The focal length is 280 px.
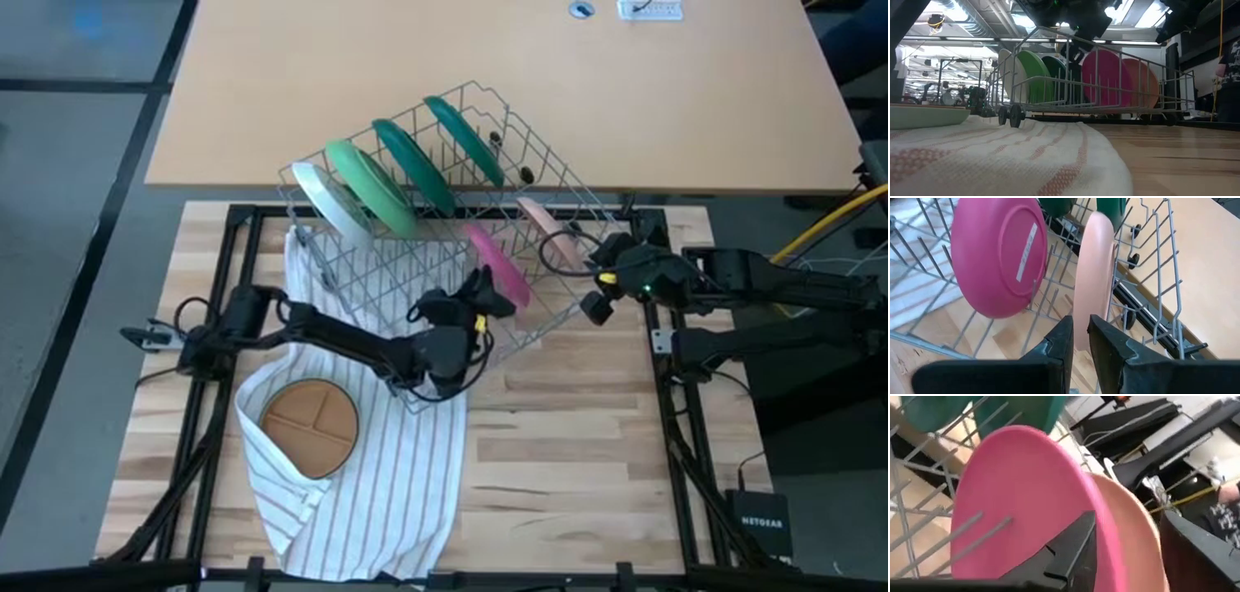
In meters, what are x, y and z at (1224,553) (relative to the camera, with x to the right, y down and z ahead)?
(0.039, 0.015, 0.066)

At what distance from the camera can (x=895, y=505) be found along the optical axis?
1.034ft

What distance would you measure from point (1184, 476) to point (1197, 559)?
14.284 ft

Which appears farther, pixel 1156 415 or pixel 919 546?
pixel 1156 415

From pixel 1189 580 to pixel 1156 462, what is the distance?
2.05 m

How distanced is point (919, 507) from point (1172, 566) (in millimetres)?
310

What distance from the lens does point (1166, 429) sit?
4.44 meters

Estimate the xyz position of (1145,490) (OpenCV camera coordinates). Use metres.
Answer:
(0.702, -0.030, 2.404)

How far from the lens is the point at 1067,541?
0.258ft

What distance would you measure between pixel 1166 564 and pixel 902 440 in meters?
0.37

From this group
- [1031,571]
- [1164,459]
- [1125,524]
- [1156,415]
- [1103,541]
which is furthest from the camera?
[1156,415]

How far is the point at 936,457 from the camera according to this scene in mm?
393

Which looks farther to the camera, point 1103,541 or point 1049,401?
point 1049,401

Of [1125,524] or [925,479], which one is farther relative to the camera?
[925,479]

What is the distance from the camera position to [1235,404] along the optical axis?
177.0cm

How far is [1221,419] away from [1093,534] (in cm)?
208.9

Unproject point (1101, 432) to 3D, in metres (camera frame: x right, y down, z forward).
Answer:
(0.515, -0.863, 3.859)

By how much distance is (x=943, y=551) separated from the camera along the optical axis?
33.1 centimetres

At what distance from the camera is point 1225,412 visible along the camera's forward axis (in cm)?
179.2

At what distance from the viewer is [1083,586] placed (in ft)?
0.24

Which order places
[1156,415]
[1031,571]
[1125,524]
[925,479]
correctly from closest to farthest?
1. [1031,571]
2. [1125,524]
3. [925,479]
4. [1156,415]

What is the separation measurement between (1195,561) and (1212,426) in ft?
6.82

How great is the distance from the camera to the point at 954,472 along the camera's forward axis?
0.41 meters
